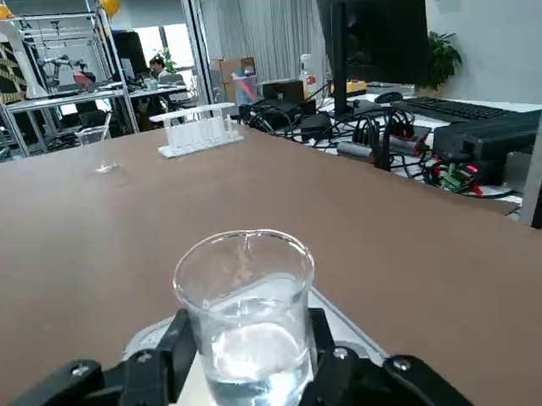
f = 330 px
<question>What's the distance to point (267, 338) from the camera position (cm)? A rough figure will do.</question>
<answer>Roughly 13 cm.</answer>
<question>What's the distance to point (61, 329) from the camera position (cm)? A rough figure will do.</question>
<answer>Roughly 31 cm.</answer>
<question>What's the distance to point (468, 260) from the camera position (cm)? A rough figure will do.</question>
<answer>Roughly 33 cm.</answer>
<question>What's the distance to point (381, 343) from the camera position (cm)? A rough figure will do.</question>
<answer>Roughly 25 cm.</answer>
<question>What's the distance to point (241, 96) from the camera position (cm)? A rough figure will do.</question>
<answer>Roughly 123 cm.</answer>
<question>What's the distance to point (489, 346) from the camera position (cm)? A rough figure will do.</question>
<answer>Roughly 23 cm.</answer>
